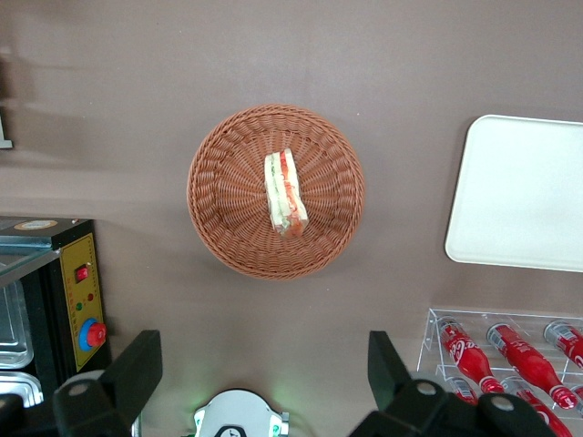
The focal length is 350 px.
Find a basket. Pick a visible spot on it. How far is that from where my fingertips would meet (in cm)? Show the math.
Where the fingertips would meet: at (267, 336), depth ≈ 16.3 cm
Basket: at (219, 219), depth ≈ 63.1 cm
Forward = object depth - fingertip depth = 63.1 - 16.3 = 46.8 cm
Right of the fingertips ≈ -12.0 cm
Down from the fingertips ≈ -5.8 cm
Distance = √(forward² + right² + down²) = √(46.8² + (-12.0)² + (-5.8)²) = 48.7 cm
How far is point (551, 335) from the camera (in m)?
0.661
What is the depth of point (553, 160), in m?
0.615
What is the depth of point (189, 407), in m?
0.760
